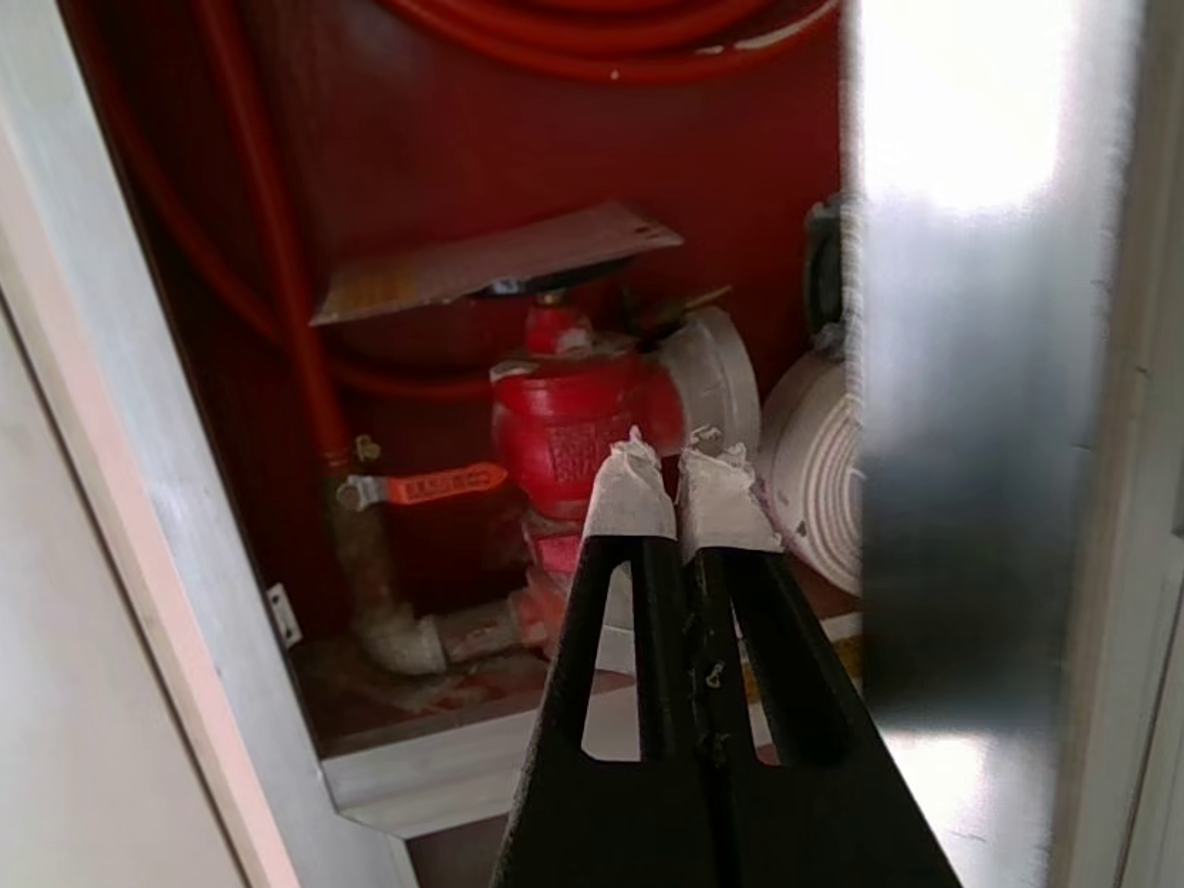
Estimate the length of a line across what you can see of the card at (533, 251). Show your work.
Physical size ≈ 19.7 cm
Opposite edges: (323, 299), (660, 223)
Apparent size = sqrt((660 - 323)^2 + (299 - 223)^2) = 345 px
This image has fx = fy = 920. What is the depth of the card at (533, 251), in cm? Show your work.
Distance from the camera = focal length * physical size / apparent size = 920 * 19.7 / 345 = 52.5 cm
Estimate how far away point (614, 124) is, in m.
0.59
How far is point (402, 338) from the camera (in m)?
0.60
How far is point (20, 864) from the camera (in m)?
0.78
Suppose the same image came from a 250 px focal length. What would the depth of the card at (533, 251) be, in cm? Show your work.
Distance from the camera = focal length * physical size / apparent size = 250 * 19.7 / 345 = 14.3 cm
